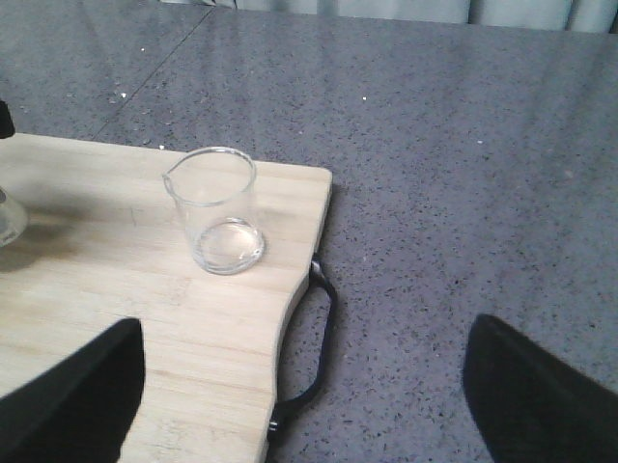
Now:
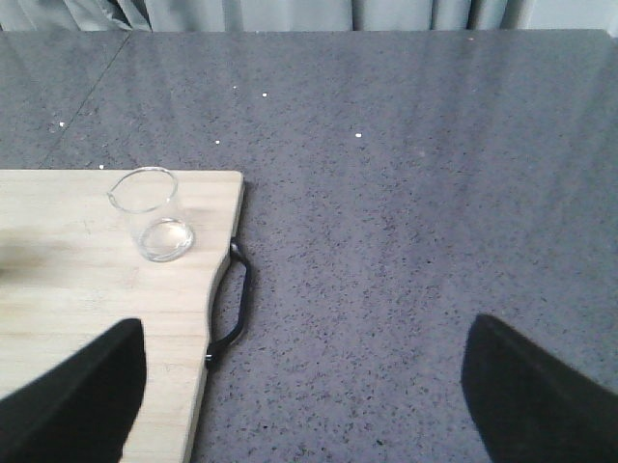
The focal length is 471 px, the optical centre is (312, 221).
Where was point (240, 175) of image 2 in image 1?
[330, 174]
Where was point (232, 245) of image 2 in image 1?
[313, 264]
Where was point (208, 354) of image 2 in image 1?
[272, 421]
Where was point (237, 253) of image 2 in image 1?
[319, 275]
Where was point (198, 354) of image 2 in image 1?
[259, 420]
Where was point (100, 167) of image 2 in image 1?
[160, 147]
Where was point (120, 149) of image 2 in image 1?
[185, 129]
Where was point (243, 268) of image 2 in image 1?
[326, 297]
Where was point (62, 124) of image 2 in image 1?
[124, 95]
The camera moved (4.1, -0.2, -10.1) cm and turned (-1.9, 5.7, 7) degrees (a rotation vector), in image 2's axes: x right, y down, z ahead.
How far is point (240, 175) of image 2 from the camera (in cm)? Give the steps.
Same point in image 1: (330, 174)
Lens distortion: small
Corrected for the turn = (330, 174) rotated by (1.9, -5.7, -7) degrees = (276, 159)
Disparity in x = 276 − 240 = 36 px
Pixels from centre = 276 − 312 = -36 px
Depth = (focal length × move right − pixels from centre × move ahead) / disparity = (471 × 4.1 − (-36) × (-10.1)) / 36 = (1931.1 − 363.6) / 36 = 1567.5 / 36 = 43.5 cm
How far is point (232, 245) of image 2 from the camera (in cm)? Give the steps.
Same point in image 1: (313, 264)
Lens distortion: small
Corrected for the turn = (313, 264) rotated by (1.9, -5.7, -7) degrees = (270, 251)
Disparity in x = 270 − 232 = 38 px
Pixels from centre = 270 − 312 = -42 px
Depth = (focal length × move right − pixels from centre × move ahead) / disparity = (471 × 4.1 − (-42) × (-10.1)) / 38 = (1931.1 − 424.2) / 38 = 1506.9 / 38 = 39.7 cm
